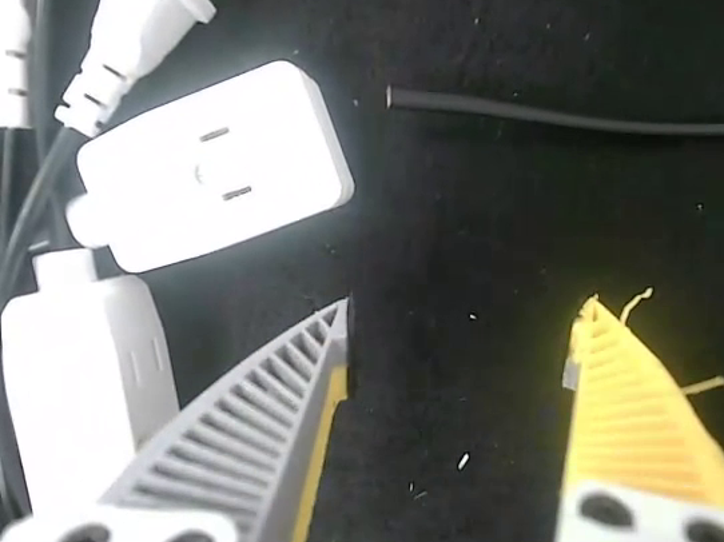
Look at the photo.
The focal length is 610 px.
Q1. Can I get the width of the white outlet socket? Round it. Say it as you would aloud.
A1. three centimetres

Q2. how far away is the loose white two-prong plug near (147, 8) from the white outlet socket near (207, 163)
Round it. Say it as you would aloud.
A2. three centimetres

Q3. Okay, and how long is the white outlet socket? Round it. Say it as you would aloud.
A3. six centimetres

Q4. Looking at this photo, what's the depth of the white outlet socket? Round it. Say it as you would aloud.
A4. twelve centimetres

